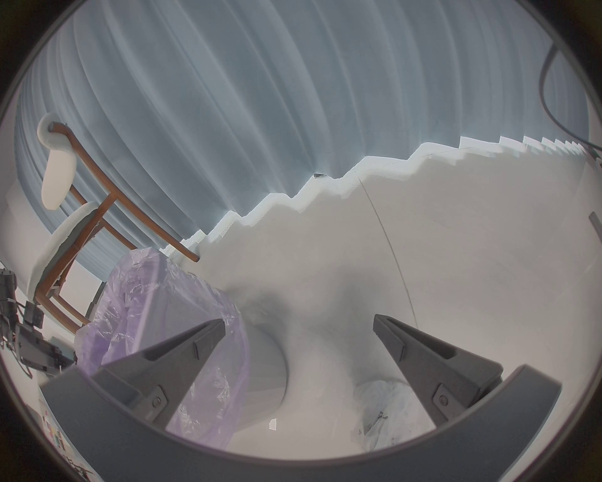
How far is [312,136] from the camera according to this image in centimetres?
41.8

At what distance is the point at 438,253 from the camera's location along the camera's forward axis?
24.1 centimetres

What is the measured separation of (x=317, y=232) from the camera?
401 mm

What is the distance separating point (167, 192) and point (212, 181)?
17.3cm

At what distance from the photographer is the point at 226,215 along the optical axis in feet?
2.125

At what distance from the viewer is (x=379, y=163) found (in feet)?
1.551

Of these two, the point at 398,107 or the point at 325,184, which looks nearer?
the point at 398,107

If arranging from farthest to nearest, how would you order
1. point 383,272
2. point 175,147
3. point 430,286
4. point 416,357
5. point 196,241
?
point 196,241
point 175,147
point 383,272
point 430,286
point 416,357

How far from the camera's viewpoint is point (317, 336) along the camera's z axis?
0.251 m

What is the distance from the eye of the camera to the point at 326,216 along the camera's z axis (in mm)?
422

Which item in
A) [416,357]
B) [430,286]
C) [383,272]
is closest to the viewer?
[416,357]

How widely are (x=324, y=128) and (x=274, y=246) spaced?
339mm

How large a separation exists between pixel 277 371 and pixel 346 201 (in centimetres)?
41.3

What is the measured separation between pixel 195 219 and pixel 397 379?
0.728 meters

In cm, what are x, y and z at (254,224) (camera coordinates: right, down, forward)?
(-15.9, -5.9, 53.9)

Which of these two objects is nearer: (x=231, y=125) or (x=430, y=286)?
(x=430, y=286)

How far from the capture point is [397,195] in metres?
0.366

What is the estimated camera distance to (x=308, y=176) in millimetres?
514

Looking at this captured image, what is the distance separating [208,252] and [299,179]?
1.386 ft

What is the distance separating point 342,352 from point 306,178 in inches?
18.91

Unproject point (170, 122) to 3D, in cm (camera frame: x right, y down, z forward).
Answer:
(-36.3, -33.3, 30.7)

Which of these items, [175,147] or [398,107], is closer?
[398,107]

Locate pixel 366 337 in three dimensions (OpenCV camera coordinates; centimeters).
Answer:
(10.2, 14.8, 22.1)
